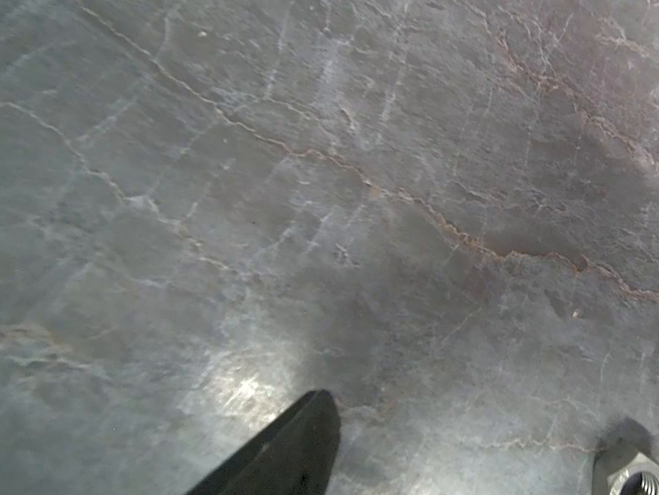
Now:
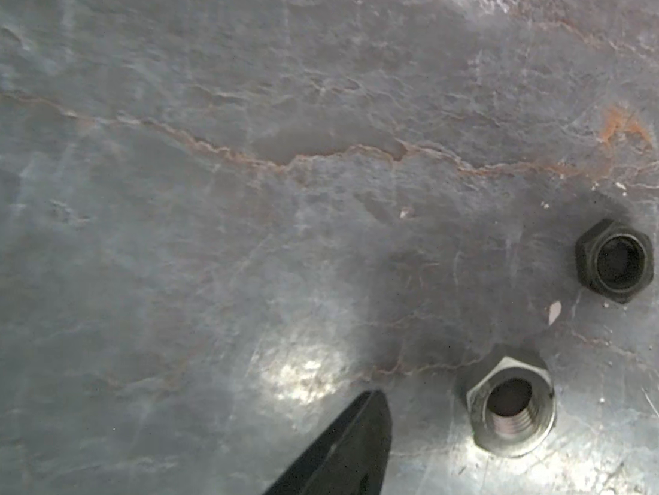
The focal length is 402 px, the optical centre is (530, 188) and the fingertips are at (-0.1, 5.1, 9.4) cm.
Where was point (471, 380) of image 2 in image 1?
[608, 467]
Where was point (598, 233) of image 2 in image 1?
out of view
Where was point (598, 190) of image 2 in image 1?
out of view
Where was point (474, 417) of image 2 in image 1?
out of view
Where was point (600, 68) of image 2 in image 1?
out of view
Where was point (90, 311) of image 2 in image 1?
[339, 339]
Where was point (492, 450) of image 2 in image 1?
out of view
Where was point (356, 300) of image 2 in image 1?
[528, 376]
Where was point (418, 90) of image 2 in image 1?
[603, 221]
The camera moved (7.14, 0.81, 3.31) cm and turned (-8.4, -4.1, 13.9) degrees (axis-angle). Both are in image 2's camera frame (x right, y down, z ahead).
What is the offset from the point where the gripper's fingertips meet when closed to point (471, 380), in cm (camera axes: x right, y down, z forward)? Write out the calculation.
In image 1: (608, 467)
Lens distortion: small
Without the rotation = (608, 467) rotated by (8.4, 4.1, -13.9) degrees = (685, 365)
Disparity in x = 685 − 471 = 214 px
Pixels from centre = 685 − 530 = 155 px
Depth = (focal length × move right − pixels from centre × move ahead) ÷ disparity = (402 × 7.14 − 155 × 3.31) ÷ 214 = (2870.28 − 513.05) ÷ 214 = 2357.23 ÷ 214 = 11.0 cm
Right of the camera ≈ -1.6 cm
Down from the camera ≈ 4.9 cm
Offset = (right, down, depth) − fingertips = (-1.6, 4.9, 11.0) − (-0.1, 5.1, 9.4) = (-1.5, -0.2, 1.6) cm
Between the fingers? no
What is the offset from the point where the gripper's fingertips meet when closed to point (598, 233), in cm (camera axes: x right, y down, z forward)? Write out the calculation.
In image 1: out of view, so can't triangulate
Depth ≈ 11.6 cm
Right of the camera = (x − centre x) × depth ÷ focal length = (598 − 530) × 11.6 ÷ 402 = 2.0 cm
Down from the camera = (y − centre y) × depth ÷ focal length = (233 − 188) × 11.6 ÷ 402 = 1.3 cm
Offset = (right, down, depth) − fingertips = (2.0, 1.3, 11.6) − (-0.1, 5.1, 9.4) = (2.1, -3.8, 2.2) cm
Between the fingers? no
